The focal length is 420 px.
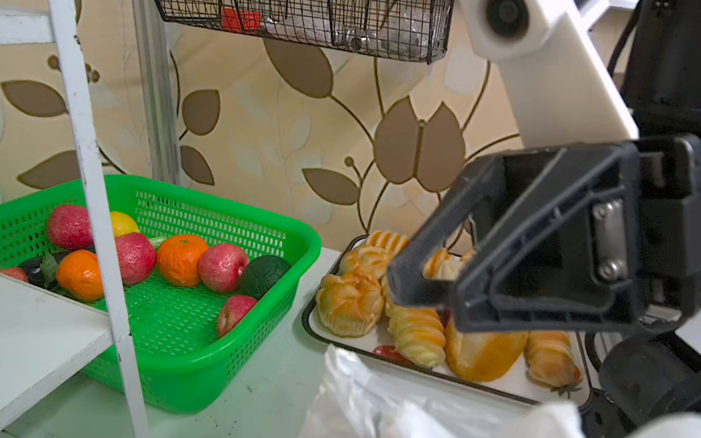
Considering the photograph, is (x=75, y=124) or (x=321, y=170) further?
(x=321, y=170)

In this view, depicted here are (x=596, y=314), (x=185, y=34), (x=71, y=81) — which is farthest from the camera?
(x=185, y=34)

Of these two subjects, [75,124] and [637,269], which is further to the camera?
[75,124]

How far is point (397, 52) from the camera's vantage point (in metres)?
0.466

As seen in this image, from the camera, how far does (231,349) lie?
37.1 cm

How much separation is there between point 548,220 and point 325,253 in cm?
56.3

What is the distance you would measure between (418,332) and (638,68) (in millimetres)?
343

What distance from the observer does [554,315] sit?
0.140m

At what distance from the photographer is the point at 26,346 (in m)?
0.266

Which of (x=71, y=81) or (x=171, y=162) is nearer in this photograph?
(x=71, y=81)

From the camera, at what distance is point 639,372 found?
30.8 cm

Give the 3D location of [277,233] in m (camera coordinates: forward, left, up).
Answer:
(0.568, 0.094, -0.017)

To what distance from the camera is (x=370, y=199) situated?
721 mm

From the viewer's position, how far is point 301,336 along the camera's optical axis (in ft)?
1.703

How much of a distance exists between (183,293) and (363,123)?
351 millimetres

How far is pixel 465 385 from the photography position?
0.455 m

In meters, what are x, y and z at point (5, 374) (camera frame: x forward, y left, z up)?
(0.246, 0.184, -0.078)

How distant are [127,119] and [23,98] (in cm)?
16.1

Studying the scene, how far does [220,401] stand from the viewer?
0.434 meters

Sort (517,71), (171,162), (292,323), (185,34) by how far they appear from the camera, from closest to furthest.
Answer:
(517,71)
(292,323)
(185,34)
(171,162)

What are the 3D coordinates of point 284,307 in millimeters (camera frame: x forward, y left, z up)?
(511, 76, -99)

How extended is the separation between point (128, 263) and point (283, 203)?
296 millimetres

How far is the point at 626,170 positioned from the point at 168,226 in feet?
2.000
